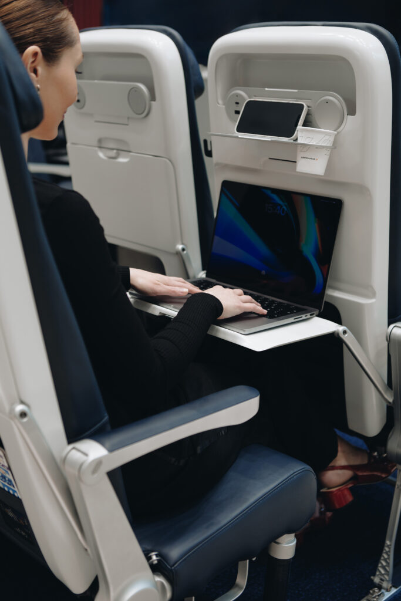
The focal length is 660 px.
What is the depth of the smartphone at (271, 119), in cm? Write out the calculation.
Edge pixels: (238, 118), (303, 123)
Actual size across the line of sight ≈ 14.9 cm
Size in pixels = √((303 - 238)² + (123 - 118)²) = 65 px
Depth = focal length × actual size / size in pixels = 660 × 14.9 / 65 = 151.3 cm
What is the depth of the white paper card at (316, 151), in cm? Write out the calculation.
Edge pixels: (316, 128), (316, 175)
Actual size across the line of sight ≈ 10.1 cm
Size in pixels = 175 - 128 = 47 px
Depth = focal length × actual size / size in pixels = 660 × 10.1 / 47 = 141.8 cm
